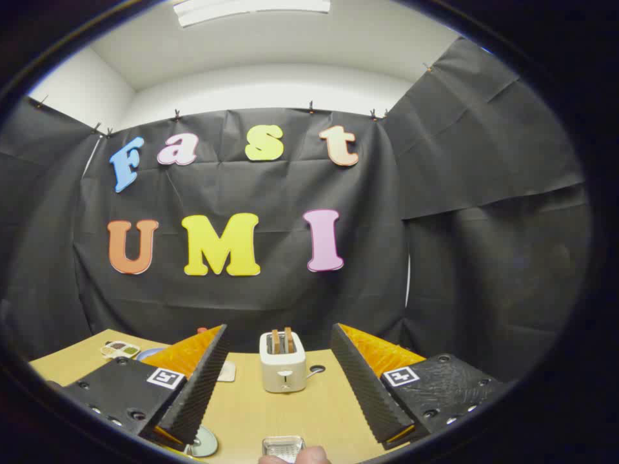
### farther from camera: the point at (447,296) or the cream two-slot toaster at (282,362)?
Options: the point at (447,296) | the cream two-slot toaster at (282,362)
the point at (447,296)

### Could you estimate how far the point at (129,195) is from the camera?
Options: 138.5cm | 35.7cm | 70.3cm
70.3cm

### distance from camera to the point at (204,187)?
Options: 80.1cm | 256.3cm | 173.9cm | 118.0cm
80.1cm

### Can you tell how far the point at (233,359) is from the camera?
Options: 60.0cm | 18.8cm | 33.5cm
60.0cm

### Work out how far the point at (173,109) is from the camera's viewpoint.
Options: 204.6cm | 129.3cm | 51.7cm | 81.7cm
81.7cm

